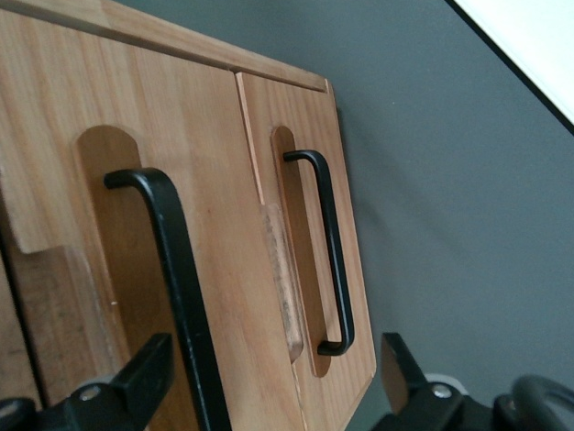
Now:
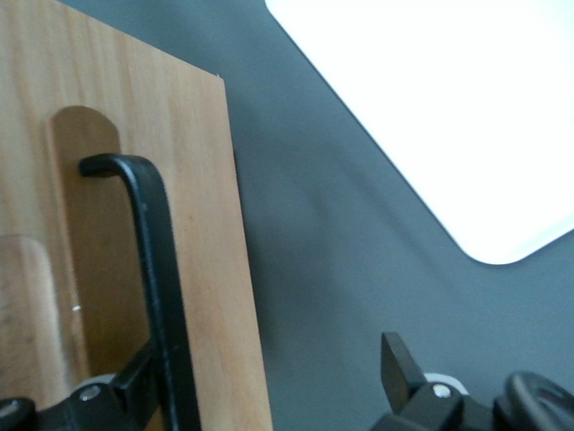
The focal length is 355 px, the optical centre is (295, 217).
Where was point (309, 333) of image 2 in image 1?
[435, 304]
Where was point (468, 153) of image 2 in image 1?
out of view
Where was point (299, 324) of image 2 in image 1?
[422, 295]
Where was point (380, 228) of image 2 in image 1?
[533, 186]
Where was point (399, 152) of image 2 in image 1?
[566, 94]
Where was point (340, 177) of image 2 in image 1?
[480, 129]
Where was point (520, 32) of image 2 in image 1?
out of view
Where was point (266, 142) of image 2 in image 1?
[383, 94]
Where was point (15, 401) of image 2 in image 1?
on the gripper
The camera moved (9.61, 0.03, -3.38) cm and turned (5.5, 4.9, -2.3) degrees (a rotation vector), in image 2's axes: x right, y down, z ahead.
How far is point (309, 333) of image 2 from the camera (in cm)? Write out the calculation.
Match in image 1: (435, 304)
Lens distortion: small
Corrected for the turn = (435, 304) rotated by (-5.5, -4.9, 2.3) degrees = (400, 343)
Disparity in x = 400 - 309 = 91 px
Pixels from centre = 400 - 295 = 105 px
Depth = (focal length · move right - pixels from centre · move ahead) / disparity = (355 · 9.61 - 105 · (-3.38)) / 91 = (3411.55 - (-354.9)) / 91 = 3766.45 / 91 = 41.4 cm
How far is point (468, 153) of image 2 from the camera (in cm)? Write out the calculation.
Match in image 1: out of view, so can't triangulate
Depth by eye ≈ 31.6 cm
